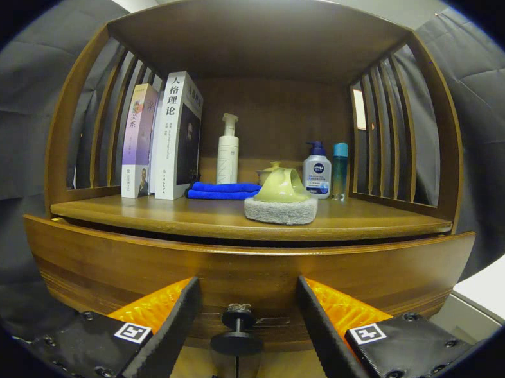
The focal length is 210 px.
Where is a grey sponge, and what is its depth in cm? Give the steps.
Location: (265, 211)
Edges: (244, 210), (316, 211)
Size in the image = √((316 − 244)² + (211 − 210)²) = 72 px
Actual size ≈ 7.2 cm
Distance from the camera = focal length × actual size ÷ size in the image = 210 × 7.2 ÷ 72 = 21.0 cm
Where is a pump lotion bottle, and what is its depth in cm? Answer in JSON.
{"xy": [227, 142], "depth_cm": 41.7}
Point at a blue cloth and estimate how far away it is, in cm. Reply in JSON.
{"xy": [202, 187], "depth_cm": 36.6}
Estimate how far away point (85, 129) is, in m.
0.612
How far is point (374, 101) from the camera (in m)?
0.368
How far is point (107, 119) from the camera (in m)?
0.301
